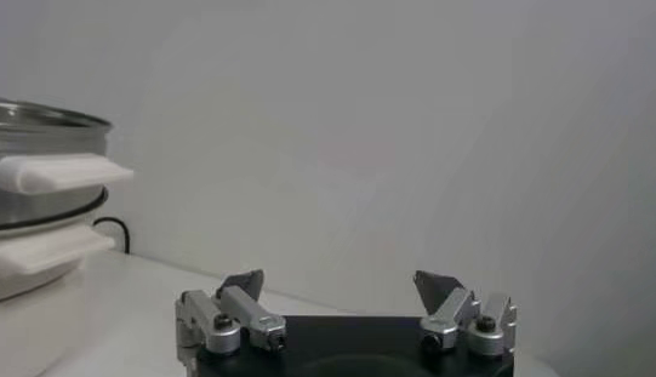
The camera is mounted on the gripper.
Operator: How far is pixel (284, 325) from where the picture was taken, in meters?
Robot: 0.15
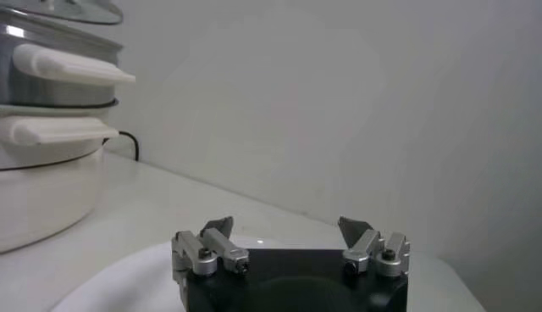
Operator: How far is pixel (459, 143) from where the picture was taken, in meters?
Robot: 0.45
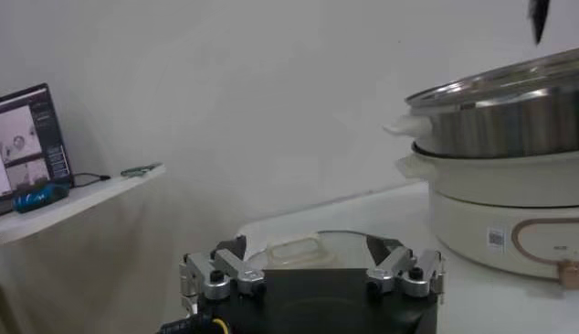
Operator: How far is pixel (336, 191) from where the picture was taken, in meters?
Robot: 0.75
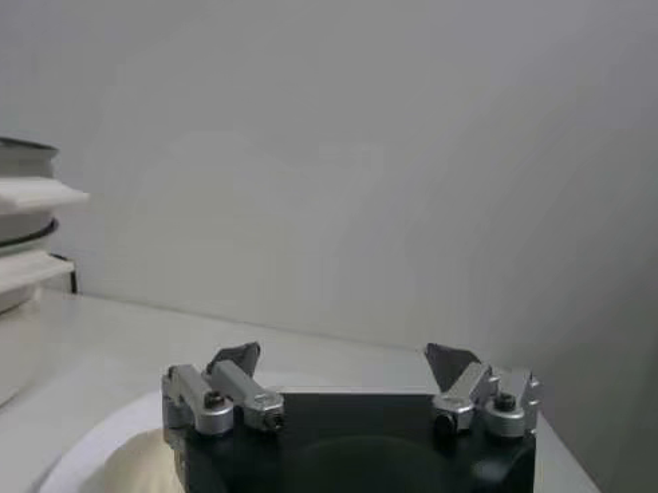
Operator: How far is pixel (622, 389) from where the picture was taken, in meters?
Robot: 0.60
